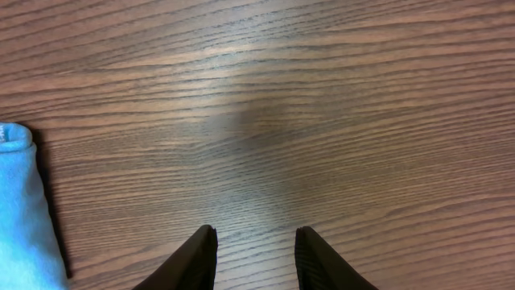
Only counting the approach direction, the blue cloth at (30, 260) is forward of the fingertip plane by 8.1 cm.
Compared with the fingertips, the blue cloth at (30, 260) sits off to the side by 18.5 cm to the left.
